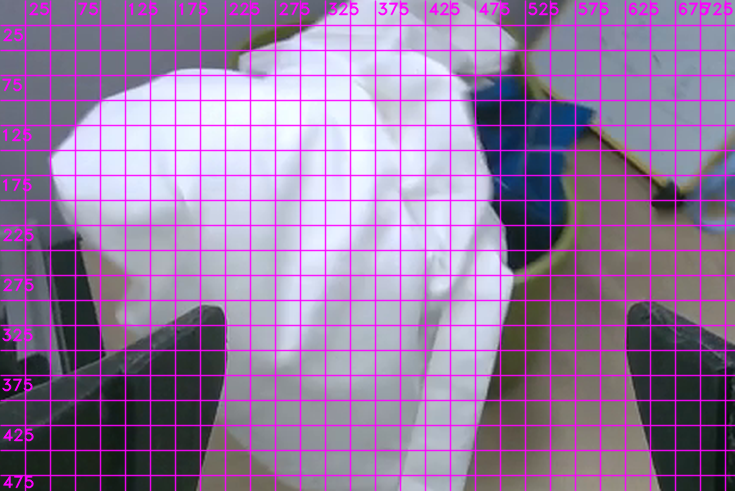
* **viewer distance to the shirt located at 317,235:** 38 centimetres
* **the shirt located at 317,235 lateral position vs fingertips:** Left by 6 centimetres
